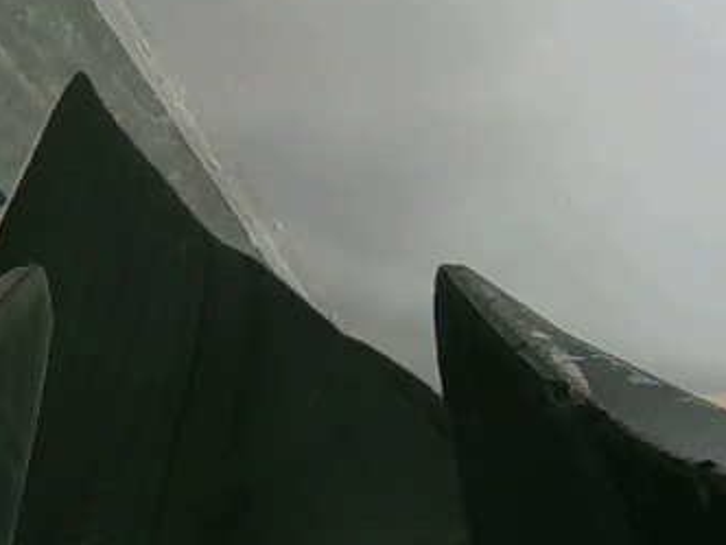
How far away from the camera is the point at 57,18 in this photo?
611 mm

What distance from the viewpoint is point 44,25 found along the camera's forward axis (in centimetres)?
59.8

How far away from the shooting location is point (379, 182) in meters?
0.720

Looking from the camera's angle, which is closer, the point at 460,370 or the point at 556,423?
the point at 556,423

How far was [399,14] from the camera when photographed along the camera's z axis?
2.029 feet

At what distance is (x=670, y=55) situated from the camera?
59.7 cm

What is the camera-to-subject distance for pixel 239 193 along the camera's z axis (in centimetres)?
75.6

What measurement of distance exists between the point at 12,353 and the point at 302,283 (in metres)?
0.699

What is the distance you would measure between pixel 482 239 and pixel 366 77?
174mm

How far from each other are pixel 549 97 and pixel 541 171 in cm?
6.6

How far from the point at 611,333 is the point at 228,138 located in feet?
1.212

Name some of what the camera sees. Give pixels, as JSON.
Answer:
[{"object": "black brim", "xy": [195, 486]}]

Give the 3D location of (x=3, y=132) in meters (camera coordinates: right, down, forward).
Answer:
(-0.243, -0.094, 0.547)

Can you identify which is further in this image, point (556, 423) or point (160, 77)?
point (160, 77)

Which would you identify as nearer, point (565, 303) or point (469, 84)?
point (469, 84)

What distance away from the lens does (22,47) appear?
574 millimetres

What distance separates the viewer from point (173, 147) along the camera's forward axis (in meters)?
0.706

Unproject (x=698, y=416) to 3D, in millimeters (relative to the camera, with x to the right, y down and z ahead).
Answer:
(33, 14, 91)
